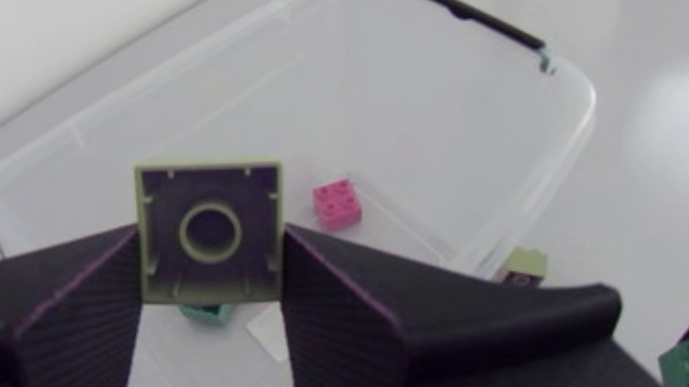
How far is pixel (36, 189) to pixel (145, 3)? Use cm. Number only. 41.3
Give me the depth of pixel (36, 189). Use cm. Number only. 20.2
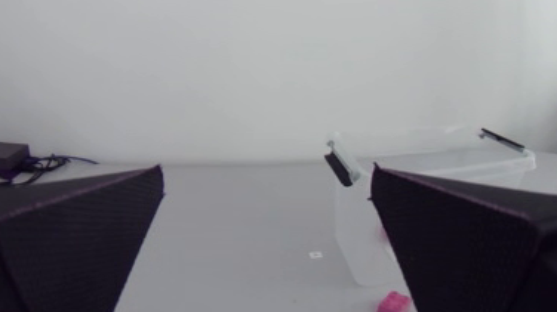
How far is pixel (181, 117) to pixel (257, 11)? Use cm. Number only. 31.2
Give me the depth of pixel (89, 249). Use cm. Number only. 6.6
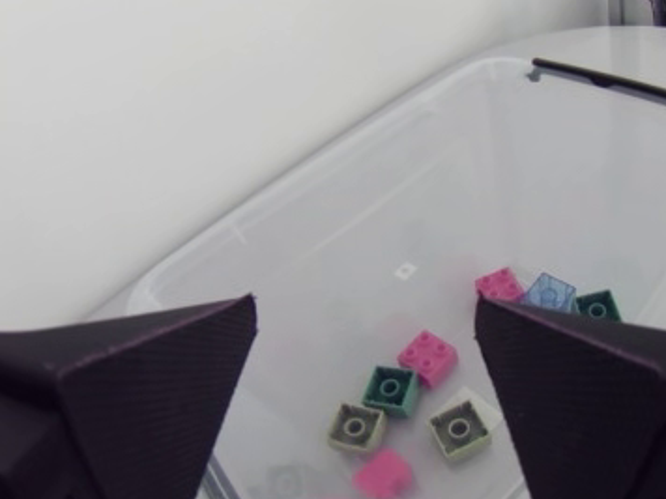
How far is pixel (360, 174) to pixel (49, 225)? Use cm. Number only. 39.9
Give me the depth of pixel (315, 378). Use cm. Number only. 27.5
